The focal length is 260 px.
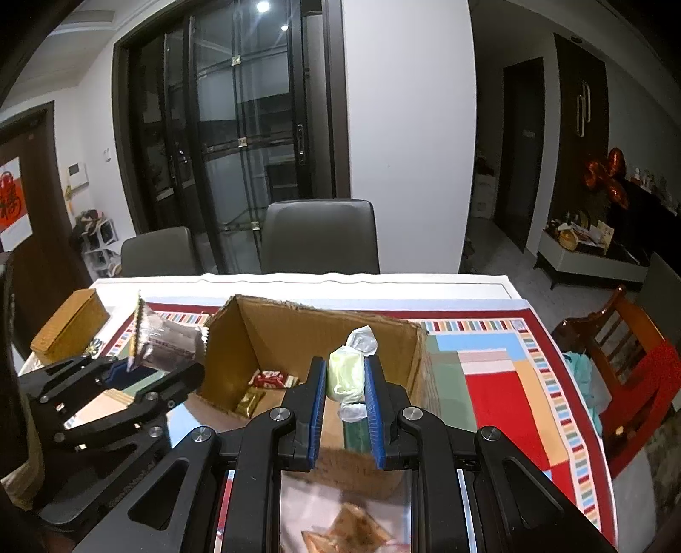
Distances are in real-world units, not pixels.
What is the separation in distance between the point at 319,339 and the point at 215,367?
0.440ft

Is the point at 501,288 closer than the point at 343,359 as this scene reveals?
No

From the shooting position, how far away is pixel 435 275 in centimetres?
61.3

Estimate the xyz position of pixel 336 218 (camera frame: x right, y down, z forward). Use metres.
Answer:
(-0.027, -0.237, 0.813)

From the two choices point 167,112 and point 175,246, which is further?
point 167,112

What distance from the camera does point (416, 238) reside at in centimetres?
130.4

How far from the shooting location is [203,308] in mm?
546

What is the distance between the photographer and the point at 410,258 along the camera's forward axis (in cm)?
137.4

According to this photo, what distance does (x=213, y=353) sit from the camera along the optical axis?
279 millimetres

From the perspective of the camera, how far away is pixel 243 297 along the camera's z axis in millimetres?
312

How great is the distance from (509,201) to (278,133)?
270.3 centimetres

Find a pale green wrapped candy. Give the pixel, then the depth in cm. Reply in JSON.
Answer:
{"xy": [344, 376], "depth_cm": 11.8}

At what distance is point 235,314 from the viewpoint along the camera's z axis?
0.318 metres

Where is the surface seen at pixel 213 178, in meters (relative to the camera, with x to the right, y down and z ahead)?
(-0.788, -0.690, 1.333)

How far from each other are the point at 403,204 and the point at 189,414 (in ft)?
3.944

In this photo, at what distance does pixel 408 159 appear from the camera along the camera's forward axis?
107.4cm

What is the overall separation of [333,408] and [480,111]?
12.210 ft

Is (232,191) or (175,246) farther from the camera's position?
(232,191)
